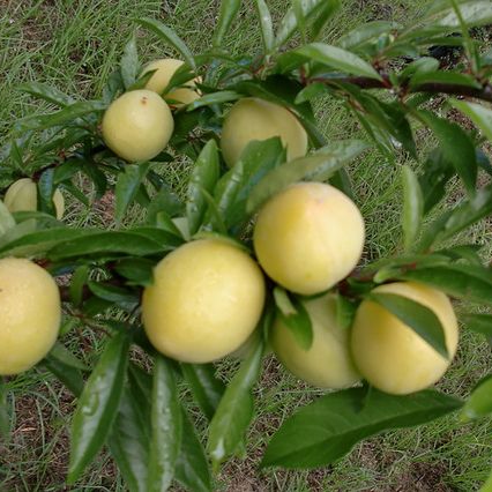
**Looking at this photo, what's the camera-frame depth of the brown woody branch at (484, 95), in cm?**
About 36.1 cm

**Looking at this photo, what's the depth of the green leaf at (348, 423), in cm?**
About 34.9 cm

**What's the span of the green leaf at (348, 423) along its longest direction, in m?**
About 0.071 m

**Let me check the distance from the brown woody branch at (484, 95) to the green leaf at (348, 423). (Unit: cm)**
About 12.7 cm

